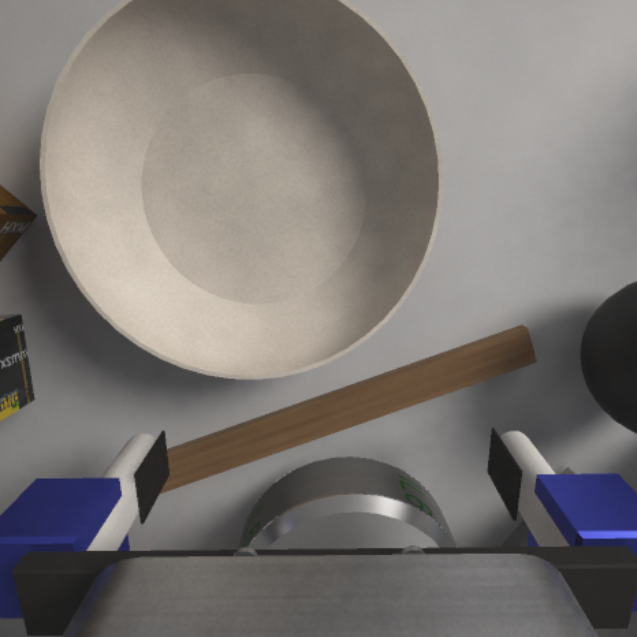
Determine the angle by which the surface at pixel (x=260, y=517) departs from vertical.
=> 0 degrees
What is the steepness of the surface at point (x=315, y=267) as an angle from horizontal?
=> 0 degrees
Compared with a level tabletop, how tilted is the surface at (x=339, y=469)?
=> 90 degrees
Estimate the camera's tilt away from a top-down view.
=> 11 degrees
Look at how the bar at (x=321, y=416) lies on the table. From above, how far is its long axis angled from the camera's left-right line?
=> 20 degrees
